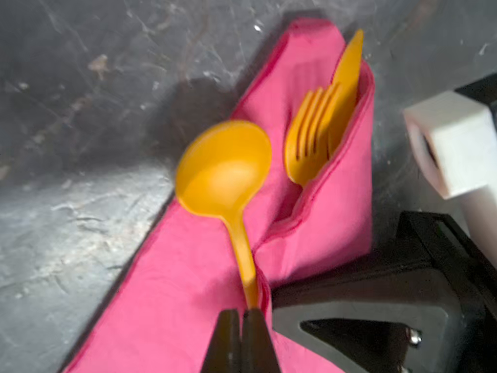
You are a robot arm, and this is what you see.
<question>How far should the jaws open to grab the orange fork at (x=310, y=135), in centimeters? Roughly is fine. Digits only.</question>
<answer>2</answer>
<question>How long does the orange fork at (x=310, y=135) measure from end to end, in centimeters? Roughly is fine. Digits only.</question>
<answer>4</answer>
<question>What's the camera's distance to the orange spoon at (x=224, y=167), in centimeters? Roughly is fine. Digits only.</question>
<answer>12</answer>
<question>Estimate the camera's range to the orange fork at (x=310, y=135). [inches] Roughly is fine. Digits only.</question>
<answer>6</answer>
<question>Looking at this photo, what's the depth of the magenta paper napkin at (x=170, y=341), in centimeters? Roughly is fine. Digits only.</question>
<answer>15</answer>
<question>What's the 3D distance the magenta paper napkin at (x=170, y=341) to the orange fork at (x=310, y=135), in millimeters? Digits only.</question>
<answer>109</answer>
